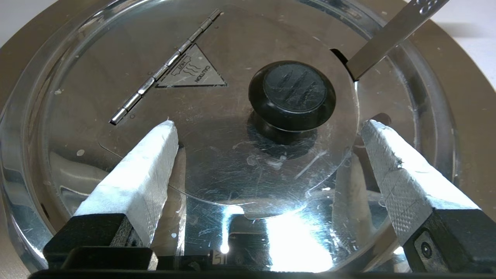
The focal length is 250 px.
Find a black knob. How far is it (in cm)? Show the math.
Pixel: (291, 97)
Opposite edges: (253, 77), (330, 115)
Apparent size = sqrt((330 - 253)^2 + (115 - 77)^2) = 86 px
Real size: about 4.3 cm
Depth = focal length * real size / apparent size = 250 * 4.3 / 86 = 12.5 cm
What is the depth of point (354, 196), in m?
0.124
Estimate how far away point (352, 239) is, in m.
0.115
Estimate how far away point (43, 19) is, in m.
0.175
